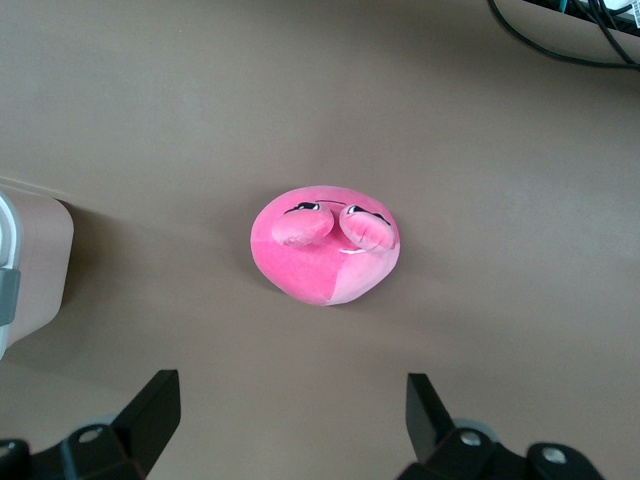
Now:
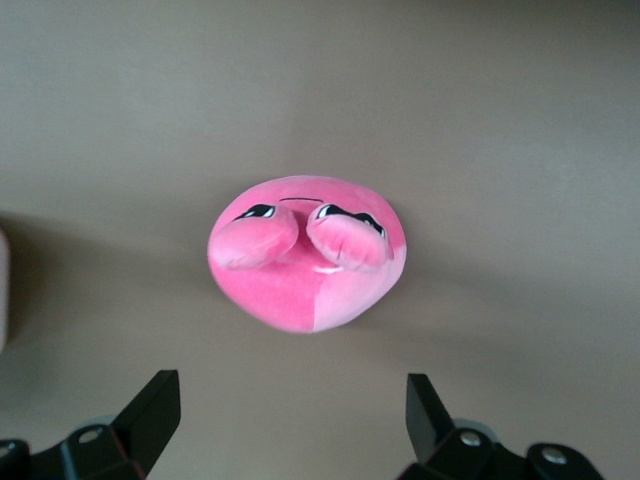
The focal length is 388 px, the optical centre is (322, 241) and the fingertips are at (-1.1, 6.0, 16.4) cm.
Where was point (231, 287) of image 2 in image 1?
[271, 264]
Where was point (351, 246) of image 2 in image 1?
[371, 232]
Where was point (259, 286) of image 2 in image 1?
[296, 262]
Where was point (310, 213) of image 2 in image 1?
[341, 210]
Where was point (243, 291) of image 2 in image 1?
[281, 266]
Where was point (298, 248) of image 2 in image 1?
[330, 235]
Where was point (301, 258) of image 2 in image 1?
[331, 242]
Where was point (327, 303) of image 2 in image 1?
[345, 277]
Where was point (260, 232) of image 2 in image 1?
[312, 218]
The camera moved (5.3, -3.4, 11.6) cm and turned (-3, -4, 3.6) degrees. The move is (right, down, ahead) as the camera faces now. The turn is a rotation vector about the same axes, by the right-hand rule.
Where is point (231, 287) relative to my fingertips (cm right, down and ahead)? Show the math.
In image 1: (271, 264)
Lens distortion: small
With the camera's turn undone = (271, 264) rotated by (3, 4, -3.6) degrees = (299, 246)
Shift in x = 299 - 231 = 68 px
Pixels from centre = 299 - 322 = -23 px
Depth = (focal length × move right - pixels from centre × move ahead) / shift = (388 × 5.3 - (-23) × 11.6) / 68 = (2056.4 - (-266.8)) / 68 = 2323.2 / 68 = 34.2 cm
Right of the camera = (x - centre x) × depth / focal length = (231 - 322) × 34.2 / 388 = -8.0 cm
Down from the camera = (y - centre y) × depth / focal length = (287 - 241) × 34.2 / 388 = 4.1 cm
Offset = (right, down, depth) - fingertips = (-8.0, 4.1, 34.2) - (-1.1, 6.0, 16.4) = (-6.9, -1.9, 17.8) cm
Would the fingertips close on that exact spot? no
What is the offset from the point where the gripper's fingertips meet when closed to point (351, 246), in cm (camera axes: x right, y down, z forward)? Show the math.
In image 1: (371, 232)
Lens distortion: small
With the camera's turn undone = (371, 232) rotated by (3, 4, -3.6) degrees = (398, 207)
Shift in x = 398 - 351 = 47 px
Pixels from centre = 398 - 322 = 76 px
Depth = (focal length × move right - pixels from centre × move ahead) / shift = (388 × 5.3 - 76 × 11.6) / 47 = (2056.4 - 881.6) / 47 = 1174.8 / 47 = 25.0 cm
Right of the camera = (x - centre x) × depth / focal length = (351 - 322) × 25.0 / 388 = 1.9 cm
Down from the camera = (y - centre y) × depth / focal length = (246 - 241) × 25.0 / 388 = 0.3 cm
Offset = (right, down, depth) - fingertips = (1.9, 0.3, 25.0) - (-1.1, 6.0, 16.4) = (3.0, -5.7, 8.6) cm
Would the fingertips close on that exact spot? no
